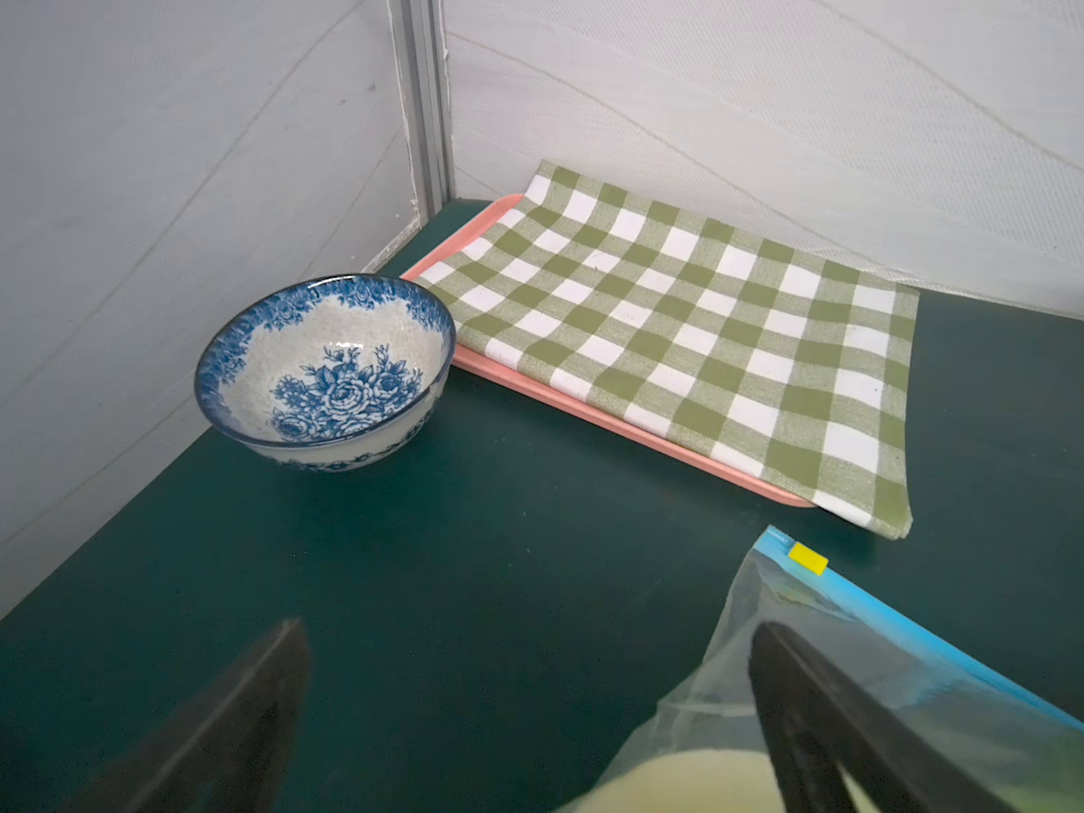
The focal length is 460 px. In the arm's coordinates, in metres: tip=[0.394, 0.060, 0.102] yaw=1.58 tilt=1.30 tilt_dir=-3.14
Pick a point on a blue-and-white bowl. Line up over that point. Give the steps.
Blue-and-white bowl: pixel (323, 370)
Going straight down, the gripper lands at: (526, 758)
Gap right in the picture ≈ -0.114 m
Gap up in the picture ≈ 0.159 m
Picture right, in the arm's axes = (cos(yaw), sin(yaw)) = (cos(1.58), sin(1.58)) = (-0.009, 1.000)
Picture up, in the arm's axes = (-sin(yaw), cos(yaw)) = (-1.000, -0.009)
Move = gap right × picture right + gap up × picture up = -0.114 × (-0.009, 1.000) + 0.159 × (-1.000, -0.009) = (-0.158, -0.115) m
Target = tip + move = (0.394, 0.060) + (-0.158, -0.115) = (0.236, -0.055) m
Distance to move = √((-0.158)² + (-0.115)²) = 0.195 m
Lined up before moving (within 0.02 m)? 0.195 ≥ 0.02, so no
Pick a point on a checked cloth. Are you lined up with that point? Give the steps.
Checked cloth: pixel (721, 337)
Going straight down, the gripper lands at: (526, 758)
Gap right in the picture ≈ 0.128 m
Gap up in the picture ≈ 0.210 m
Picture right, in the arm's axes = (cos(yaw), sin(yaw)) = (cos(1.58), sin(1.58)) = (-0.009, 1.000)
Picture up, in the arm's axes = (-sin(yaw), cos(yaw)) = (-1.000, -0.009)
Move = gap right × picture right + gap up × picture up = 0.128 × (-0.009, 1.000) + 0.210 × (-1.000, -0.009) = (-0.211, 0.126) m
Target = tip + move = (0.394, 0.060) + (-0.211, 0.126) = (0.183, 0.186) m
Distance to move = √((-0.211)² + 0.126²) = 0.246 m
Lined up (within 0.02 m)? 0.246 ≥ 0.02, so no
